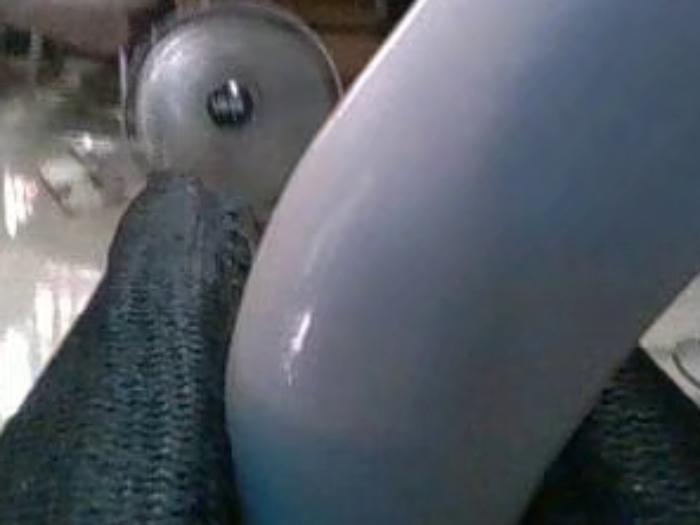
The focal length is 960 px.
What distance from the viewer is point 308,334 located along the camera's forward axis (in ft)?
0.198

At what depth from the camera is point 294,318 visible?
61 millimetres

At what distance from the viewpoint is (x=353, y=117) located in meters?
0.062

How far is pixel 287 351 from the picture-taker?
0.061m

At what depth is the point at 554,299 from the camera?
0.194 ft

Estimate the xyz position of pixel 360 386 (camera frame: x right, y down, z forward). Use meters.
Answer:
(0.001, 0.007, 0.059)

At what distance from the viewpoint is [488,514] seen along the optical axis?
63 millimetres

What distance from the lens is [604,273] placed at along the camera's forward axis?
6.0cm

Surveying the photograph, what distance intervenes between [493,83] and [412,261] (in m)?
0.012

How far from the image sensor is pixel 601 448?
6.7 centimetres

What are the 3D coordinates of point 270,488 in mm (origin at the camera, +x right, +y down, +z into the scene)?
(-5, 14, 63)

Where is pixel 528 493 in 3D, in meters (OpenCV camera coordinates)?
(0.011, 0.014, 0.065)

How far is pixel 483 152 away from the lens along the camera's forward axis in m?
0.058
